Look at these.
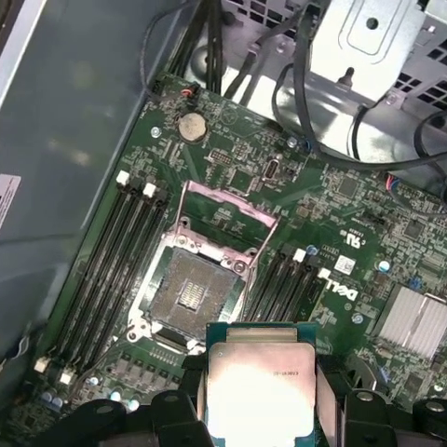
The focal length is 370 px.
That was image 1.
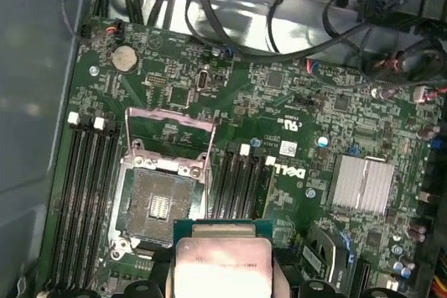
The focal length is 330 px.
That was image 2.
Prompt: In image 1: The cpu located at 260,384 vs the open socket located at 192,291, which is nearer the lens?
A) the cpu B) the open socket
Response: A

